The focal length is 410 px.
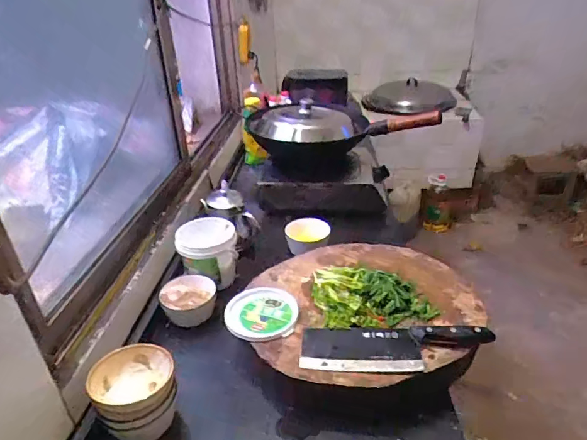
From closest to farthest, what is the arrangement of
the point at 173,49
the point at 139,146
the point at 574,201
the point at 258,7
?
the point at 139,146 → the point at 173,49 → the point at 258,7 → the point at 574,201

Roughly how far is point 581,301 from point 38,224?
6.506 ft

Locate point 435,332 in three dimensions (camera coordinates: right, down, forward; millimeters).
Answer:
(221, 176, 645)

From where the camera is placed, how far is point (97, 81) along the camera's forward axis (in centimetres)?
107.5

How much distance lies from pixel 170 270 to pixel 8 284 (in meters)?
0.472

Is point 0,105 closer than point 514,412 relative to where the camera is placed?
Yes

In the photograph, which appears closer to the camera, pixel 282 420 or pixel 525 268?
pixel 282 420

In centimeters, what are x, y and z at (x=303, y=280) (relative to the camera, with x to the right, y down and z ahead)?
(2.0, 11.8, 80.5)

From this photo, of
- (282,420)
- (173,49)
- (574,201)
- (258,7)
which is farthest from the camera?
(574,201)

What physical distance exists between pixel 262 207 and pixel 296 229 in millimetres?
195

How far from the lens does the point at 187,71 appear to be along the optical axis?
1447mm

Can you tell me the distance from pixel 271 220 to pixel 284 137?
0.797 ft

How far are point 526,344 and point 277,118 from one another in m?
1.304

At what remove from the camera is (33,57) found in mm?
984

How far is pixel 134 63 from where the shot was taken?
3.259ft

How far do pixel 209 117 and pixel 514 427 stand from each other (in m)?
1.572

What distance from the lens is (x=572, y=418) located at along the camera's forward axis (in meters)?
1.351

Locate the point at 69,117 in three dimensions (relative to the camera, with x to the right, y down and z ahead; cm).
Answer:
(-57.3, -26.3, 105.8)

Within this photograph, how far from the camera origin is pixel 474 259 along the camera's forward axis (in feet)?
7.179

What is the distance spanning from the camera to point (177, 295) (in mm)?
790

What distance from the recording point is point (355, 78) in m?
2.354

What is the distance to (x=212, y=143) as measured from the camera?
55.46 inches

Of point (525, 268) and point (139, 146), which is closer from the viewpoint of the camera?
point (139, 146)
